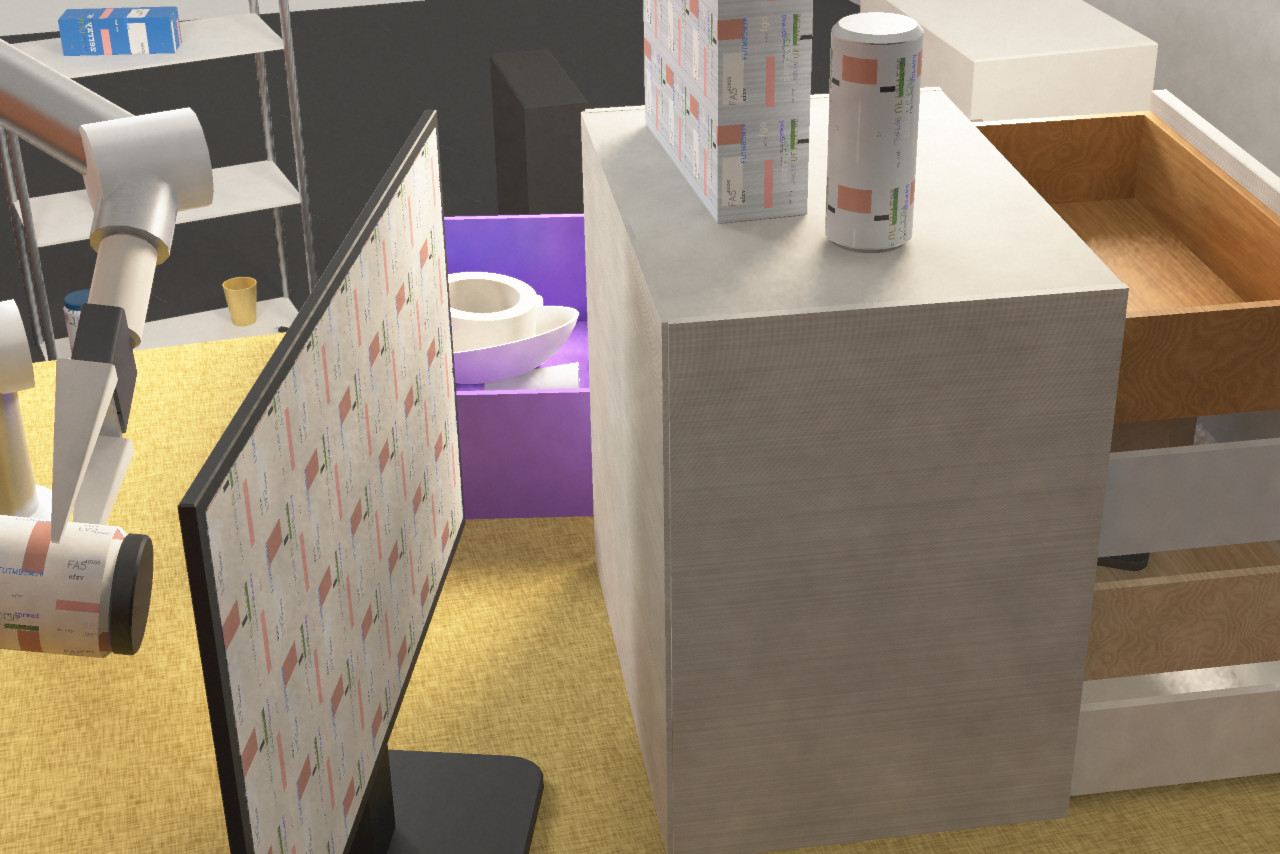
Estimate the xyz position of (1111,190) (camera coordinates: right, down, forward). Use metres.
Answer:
(0.363, -0.182, 1.443)

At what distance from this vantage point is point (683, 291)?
1082 millimetres

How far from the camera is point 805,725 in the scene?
1.187 metres

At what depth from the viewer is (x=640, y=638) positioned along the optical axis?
1.275 meters

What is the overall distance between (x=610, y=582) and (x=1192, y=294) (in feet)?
1.571

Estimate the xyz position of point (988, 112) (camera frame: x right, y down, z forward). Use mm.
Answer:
(632, -570, 3400)

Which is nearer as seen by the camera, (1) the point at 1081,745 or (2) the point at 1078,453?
(2) the point at 1078,453

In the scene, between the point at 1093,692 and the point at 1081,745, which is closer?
the point at 1081,745

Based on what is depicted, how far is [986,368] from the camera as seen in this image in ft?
3.561

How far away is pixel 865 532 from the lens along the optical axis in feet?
3.694

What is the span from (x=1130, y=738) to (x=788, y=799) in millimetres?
236

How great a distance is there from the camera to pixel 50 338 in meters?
3.587

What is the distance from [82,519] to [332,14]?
4942mm

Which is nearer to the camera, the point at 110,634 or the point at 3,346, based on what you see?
the point at 110,634

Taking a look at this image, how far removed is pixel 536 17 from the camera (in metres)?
5.941

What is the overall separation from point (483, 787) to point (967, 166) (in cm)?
53.2

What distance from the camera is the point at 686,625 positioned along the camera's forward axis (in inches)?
44.80
